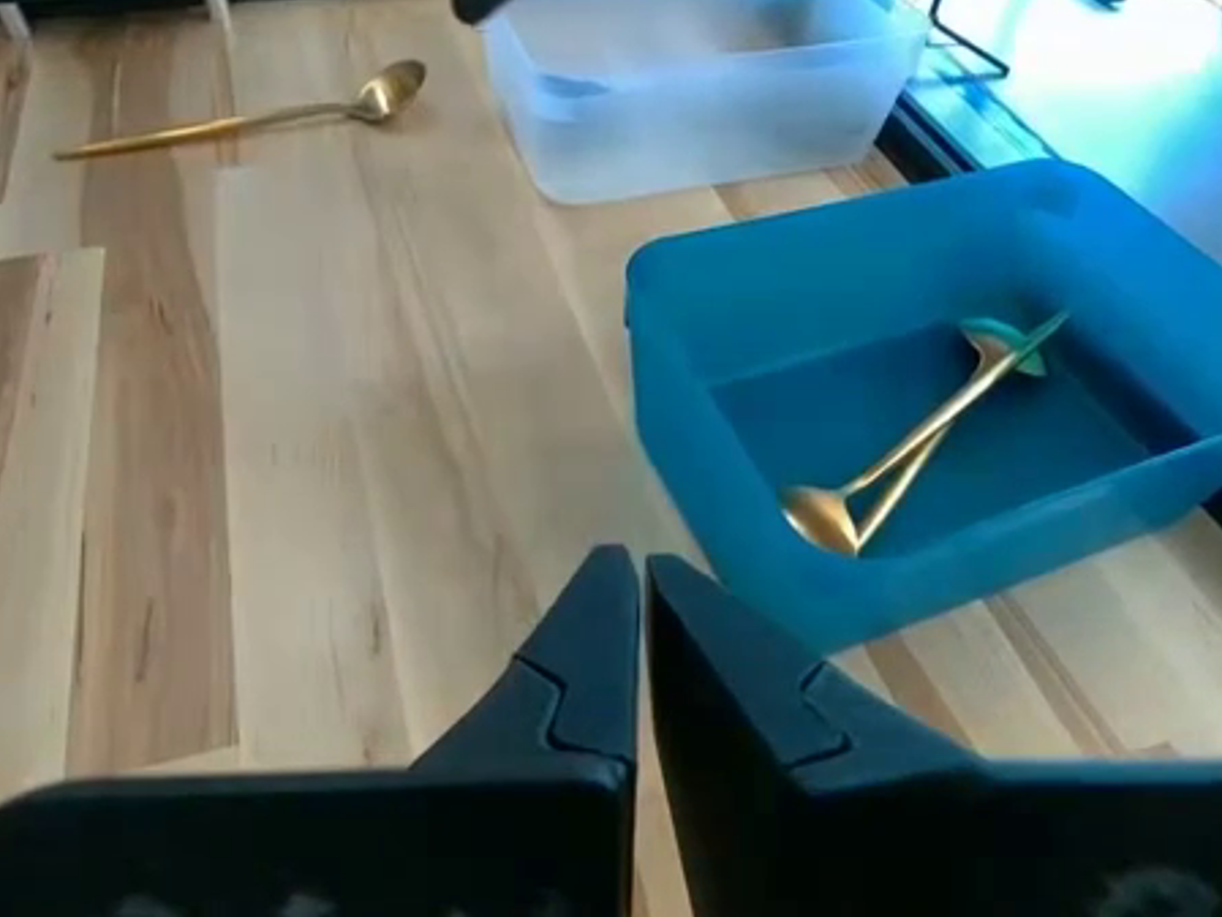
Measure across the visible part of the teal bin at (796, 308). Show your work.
Real size ≈ 19.0 cm
Edge pixels: (662, 478), (1219, 267)
Size in pixels = √((1219 - 662)² + (478 - 267)²) = 596 px
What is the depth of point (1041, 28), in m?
2.56
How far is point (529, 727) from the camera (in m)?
0.06
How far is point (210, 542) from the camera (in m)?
0.28
